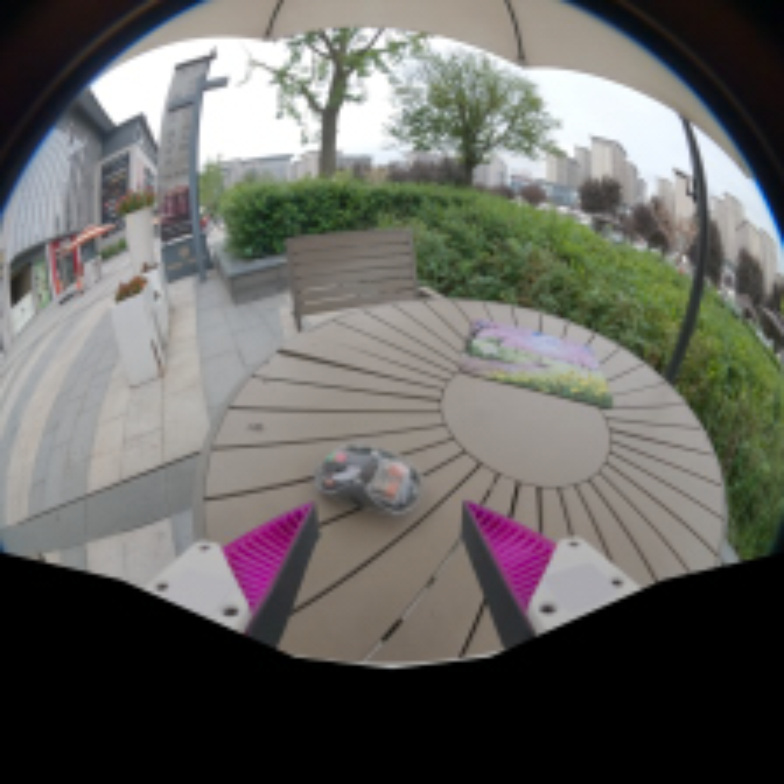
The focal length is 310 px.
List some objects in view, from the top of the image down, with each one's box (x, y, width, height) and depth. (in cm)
green tree: [200, 158, 24, 56], 343.4 cm
green tree: [578, 175, 45, 42], 363.7 cm
green tree: [522, 182, 24, 24], 467.7 cm
brown wooden chair: [287, 228, 154, 101], 106.1 cm
white planter: [144, 266, 24, 80], 217.5 cm
colorful floral placemat: [462, 322, 150, 88], 48.0 cm

